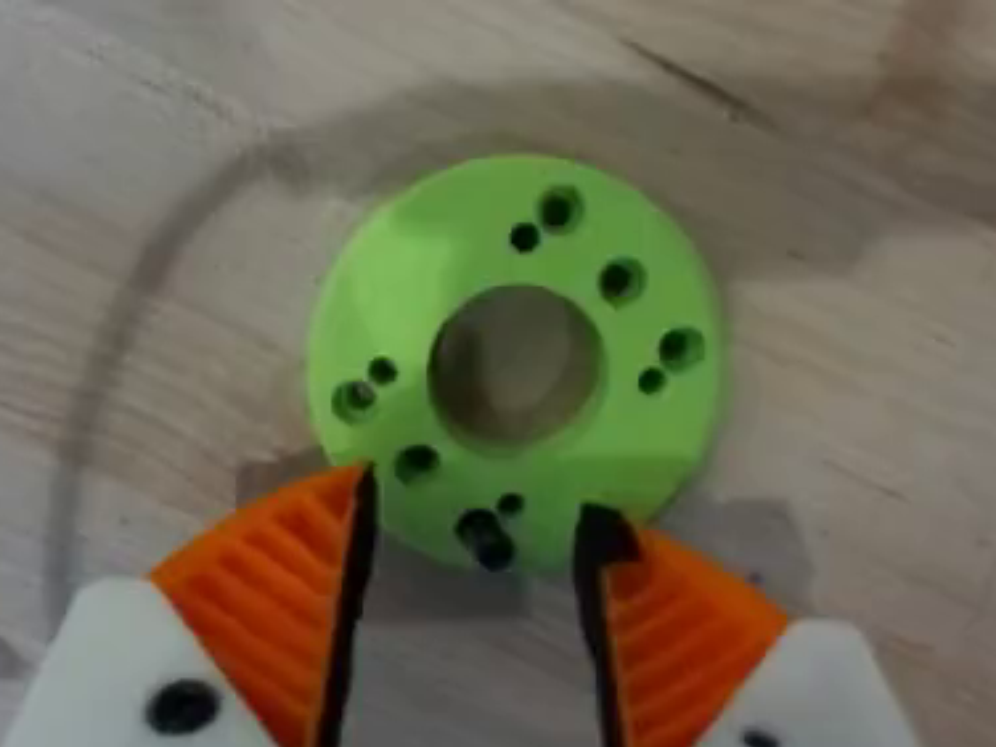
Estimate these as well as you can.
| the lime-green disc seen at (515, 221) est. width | 0.085 m |
